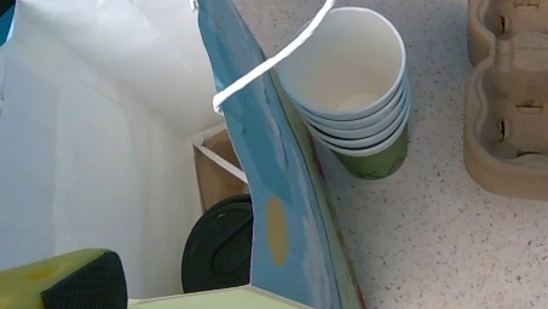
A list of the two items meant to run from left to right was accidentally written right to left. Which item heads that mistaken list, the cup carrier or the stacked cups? The cup carrier.
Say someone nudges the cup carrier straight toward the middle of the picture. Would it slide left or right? Left.
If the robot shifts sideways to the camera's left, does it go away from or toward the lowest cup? Away from.
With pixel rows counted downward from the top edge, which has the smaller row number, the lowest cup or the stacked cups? The stacked cups.
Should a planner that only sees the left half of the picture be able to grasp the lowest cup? No.
